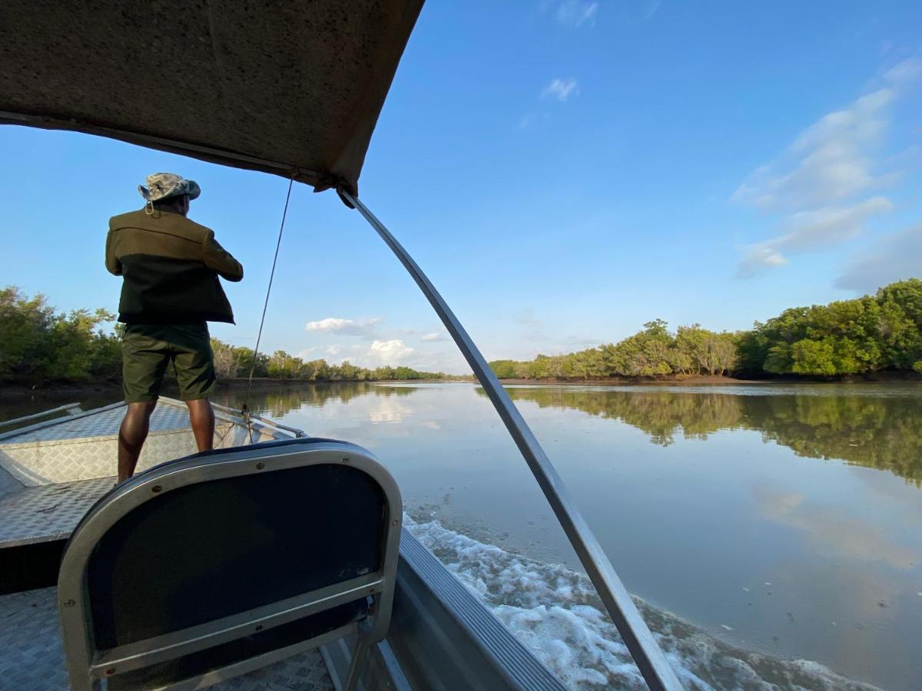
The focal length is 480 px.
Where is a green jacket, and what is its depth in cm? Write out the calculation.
Location: (169, 269)
Edges: (109, 231), (232, 312)
Apparent span = sqrt((232 - 109)^2 + (312 - 231)^2) = 147 px
Actual span ≈ 75.6 cm
Depth = focal length * actual span / apparent span = 480 * 75.6 / 147 = 246.9 cm
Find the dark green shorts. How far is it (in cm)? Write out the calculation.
Location: (160, 355)
Edges: (123, 360), (213, 360)
Apparent span = 213 - 123 = 90 px
Actual span ≈ 49.4 cm
Depth = focal length * actual span / apparent span = 480 * 49.4 / 90 = 263.5 cm
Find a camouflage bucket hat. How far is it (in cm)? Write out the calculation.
Location: (167, 187)
Edges: (137, 188), (199, 187)
Apparent span = sqrt((199 - 137)^2 + (188 - 187)^2) = 62 px
Actual span ≈ 33.3 cm
Depth = focal length * actual span / apparent span = 480 * 33.3 / 62 = 257.8 cm
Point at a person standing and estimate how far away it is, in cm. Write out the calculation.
Location: (166, 309)
Edges: (127, 477), (171, 173)
Apparent span = sqrt((171 - 127)^2 + (477 - 173)^2) = 307 px
Actual span ≈ 164.5 cm
Depth = focal length * actual span / apparent span = 480 * 164.5 / 307 = 257.2 cm
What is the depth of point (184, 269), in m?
2.466
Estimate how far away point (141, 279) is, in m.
2.414
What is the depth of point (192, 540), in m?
1.220
